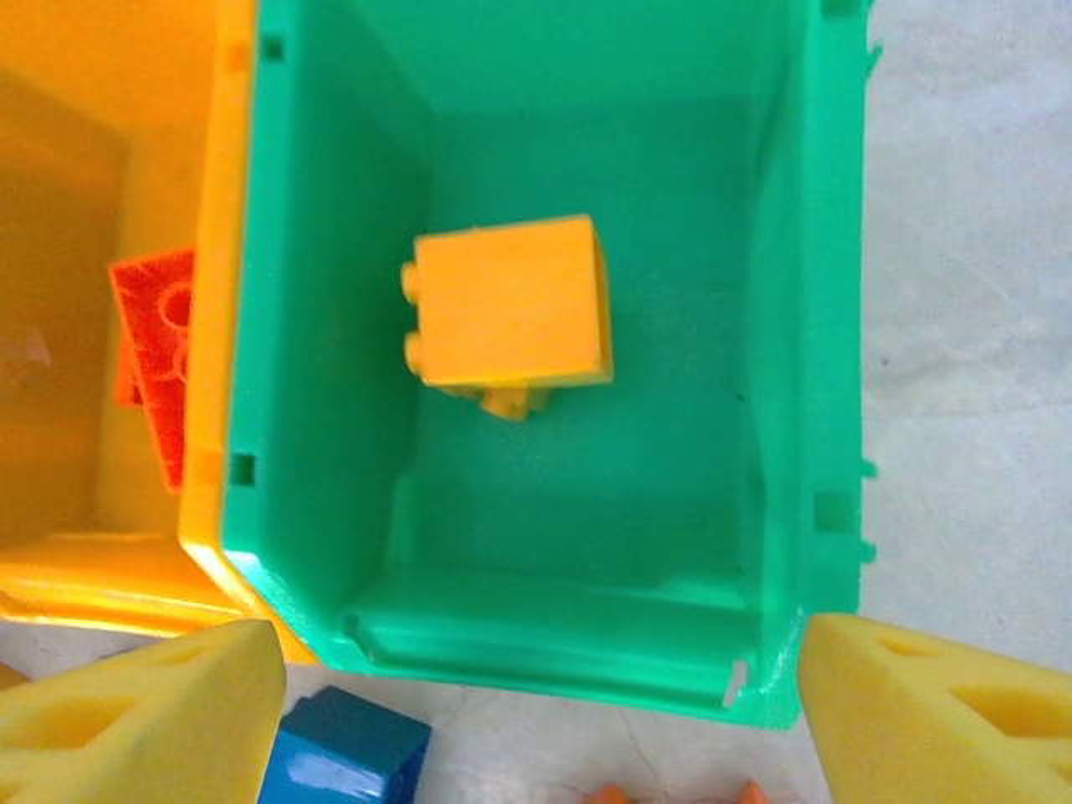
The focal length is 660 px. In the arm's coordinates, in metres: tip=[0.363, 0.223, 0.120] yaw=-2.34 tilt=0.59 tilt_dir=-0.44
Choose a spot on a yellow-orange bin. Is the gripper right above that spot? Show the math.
Yellow-orange bin: pixel (67, 218)
Where the gripper would land: (612, 557)
Offset right in the image ≈ -0.176 m
Offset up in the image ≈ 0.111 m
Image right, in the arm's axes = (cos(yaw), sin(yaw)) = (cos(-2.34), sin(-2.34)) = (-0.696, -0.718)
Image up, in the arm's axes = (-sin(yaw), cos(yaw)) = (0.718, -0.696)
Move = offset right * image right + offset up * image up = -0.176 * (-0.696, -0.718) + 0.111 * (0.718, -0.696) = (0.202, 0.049) m
Goal = tip + move = (0.363, 0.223) + (0.202, 0.049) = (0.565, 0.272) m
Distance to move = sqrt(0.202^2 + 0.049^2) = 0.208 m
Lined up (within 0.02 m)? 0.208 >= 0.02, so no
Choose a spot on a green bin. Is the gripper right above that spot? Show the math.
Green bin: pixel (687, 168)
Where the gripper would land: (612, 557)
Offset right in the image ≈ 0.026 m
Offset up in the image ≈ 0.114 m
Image right, in the arm's axes = (cos(yaw), sin(yaw)) = (cos(-2.34), sin(-2.34)) = (-0.696, -0.718)
Image up, in the arm's axes = (-sin(yaw), cos(yaw)) = (0.718, -0.696)
Move = offset right * image right + offset up * image up = 0.026 * (-0.696, -0.718) + 0.114 * (0.718, -0.696) = (0.064, -0.098) m
Goal = tip + move = (0.363, 0.223) + (0.064, -0.098) = (0.427, 0.125) m
Distance to move = sqrt(0.064^2 + (-0.098)^2) = 0.117 m
Lined up (within 0.02 m)? 0.117 >= 0.02, so no
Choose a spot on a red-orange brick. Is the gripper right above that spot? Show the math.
Red-orange brick: pixel (151, 344)
Where the gripper would land: (612, 557)
Offset right in the image ≈ -0.118 m
Offset up in the image ≈ 0.061 m
Image right, in the arm's axes = (cos(yaw), sin(yaw)) = (cos(-2.34), sin(-2.34)) = (-0.696, -0.718)
Image up, in the arm's axes = (-sin(yaw), cos(yaw)) = (0.718, -0.696)
Move = offset right * image right + offset up * image up = -0.118 * (-0.696, -0.718) + 0.061 * (0.718, -0.696) = (0.126, 0.042) m
Goal = tip + move = (0.363, 0.223) + (0.126, 0.042) = (0.489, 0.265) m
Distance to move = sqrt(0.126^2 + 0.042^2) = 0.133 m
Lined up (within 0.02 m)? 0.133 >= 0.02, so no
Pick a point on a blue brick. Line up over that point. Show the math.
Blue brick: pixel (344, 751)
Where the gripper would land: (612, 557)
Offset right in the image ≈ -0.073 m
Offset up in the image ≈ -0.051 m
Image right, in the arm's axes = (cos(yaw), sin(yaw)) = (cos(-2.34), sin(-2.34)) = (-0.696, -0.718)
Image up, in the arm's axes = (-sin(yaw), cos(yaw)) = (0.718, -0.696)
Move = offset right * image right + offset up * image up = -0.073 * (-0.696, -0.718) + (-0.051) * (0.718, -0.696) = (0.014, 0.088) m
Goal = tip + move = (0.363, 0.223) + (0.014, 0.088) = (0.377, 0.311) m
Distance to move = sqrt(0.014^2 + 0.088^2) = 0.089 m
Already lined up (within 0.02 m)? 0.089 >= 0.02, so no
